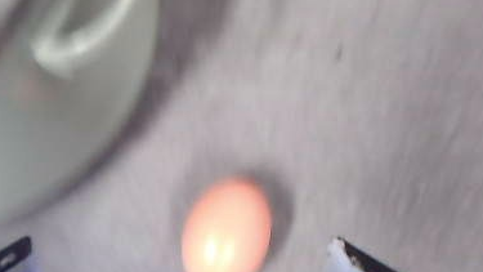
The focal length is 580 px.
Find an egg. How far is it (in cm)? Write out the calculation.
Position in the image: (226, 236)
Endpoints: (180, 237), (271, 237)
Apparent size = 271 - 180 = 91 px
Actual size: about 4.6 cm
Distance = focal length * actual size / apparent size = 580 * 4.6 / 91 = 29.3 cm
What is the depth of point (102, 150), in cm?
32.7
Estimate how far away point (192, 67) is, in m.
0.35
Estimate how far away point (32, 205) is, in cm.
32.9
